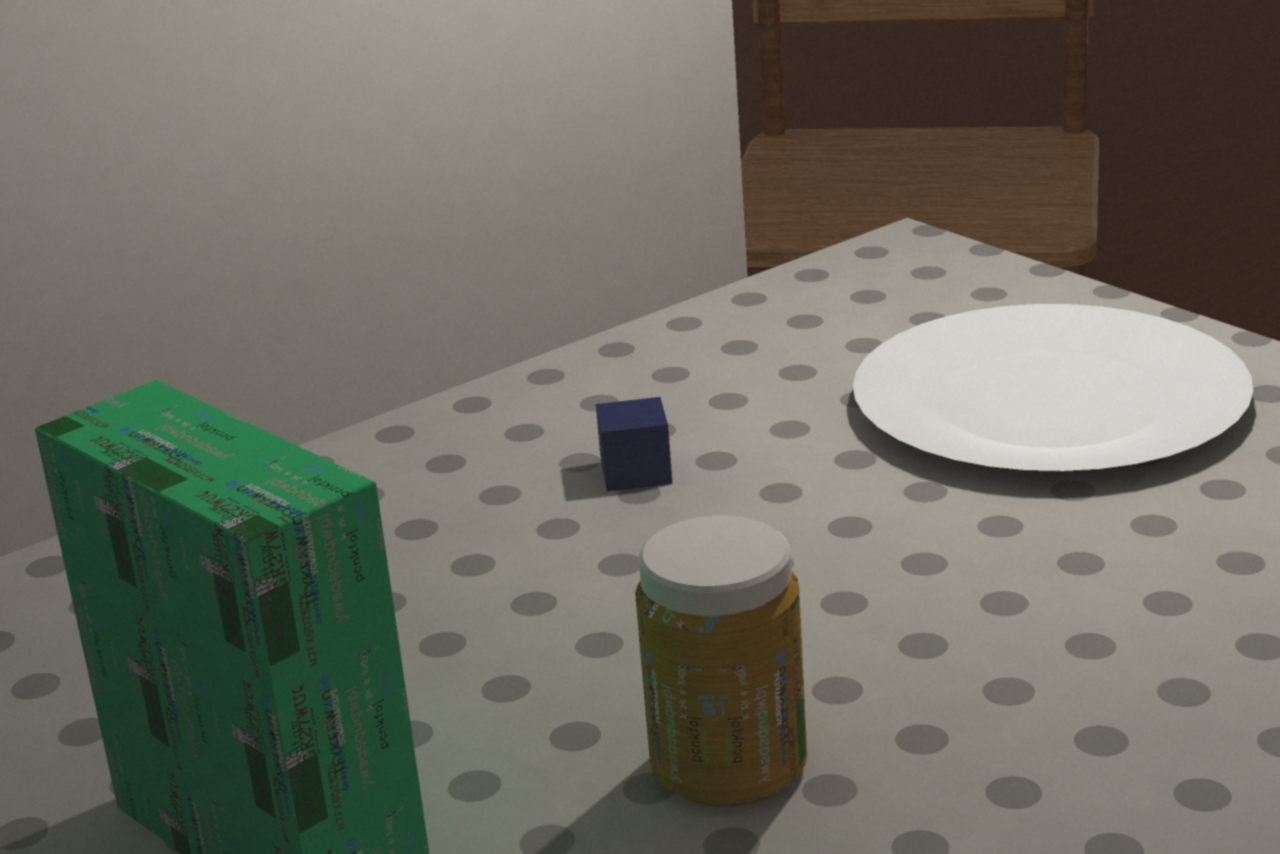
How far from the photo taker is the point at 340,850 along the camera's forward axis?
2.902 ft

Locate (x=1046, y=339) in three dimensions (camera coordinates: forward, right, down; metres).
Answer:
(1.373, 0.258, -0.056)

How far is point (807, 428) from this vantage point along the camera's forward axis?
4.269ft

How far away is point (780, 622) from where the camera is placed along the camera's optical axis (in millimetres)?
929

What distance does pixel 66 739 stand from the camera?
105.4 centimetres

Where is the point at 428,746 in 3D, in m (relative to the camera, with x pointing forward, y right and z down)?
(1.026, -0.100, 0.152)

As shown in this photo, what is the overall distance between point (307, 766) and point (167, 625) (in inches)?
3.38

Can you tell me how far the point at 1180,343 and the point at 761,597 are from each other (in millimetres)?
521

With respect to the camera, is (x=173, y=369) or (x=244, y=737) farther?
(x=173, y=369)

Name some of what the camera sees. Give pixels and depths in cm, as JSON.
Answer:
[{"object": "cube", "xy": [634, 444], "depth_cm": 123.6}, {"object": "plate", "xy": [1053, 387], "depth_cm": 131.8}]

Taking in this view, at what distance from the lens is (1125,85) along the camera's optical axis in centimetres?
433.9

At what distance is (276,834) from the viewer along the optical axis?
34.71 inches

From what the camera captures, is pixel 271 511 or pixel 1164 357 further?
pixel 1164 357

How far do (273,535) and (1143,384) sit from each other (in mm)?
669

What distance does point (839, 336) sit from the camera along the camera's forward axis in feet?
4.660

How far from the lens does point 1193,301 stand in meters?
3.349

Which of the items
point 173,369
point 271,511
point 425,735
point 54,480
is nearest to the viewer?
point 271,511

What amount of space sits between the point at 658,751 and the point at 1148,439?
411 mm
